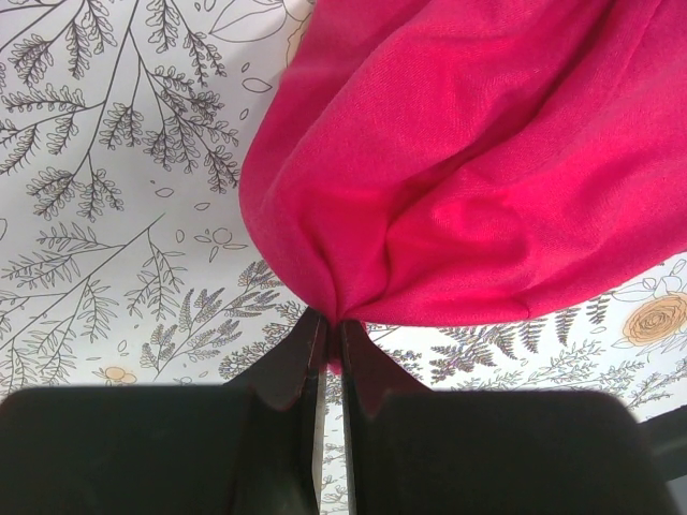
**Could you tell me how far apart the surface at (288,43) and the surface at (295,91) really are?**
1.5 centimeters

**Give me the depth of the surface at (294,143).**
14.9 centimeters

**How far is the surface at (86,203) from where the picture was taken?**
16.6 centimeters

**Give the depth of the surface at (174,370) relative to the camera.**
22.6 centimeters

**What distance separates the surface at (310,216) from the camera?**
14.1 centimeters

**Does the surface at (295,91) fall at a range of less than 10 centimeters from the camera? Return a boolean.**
False

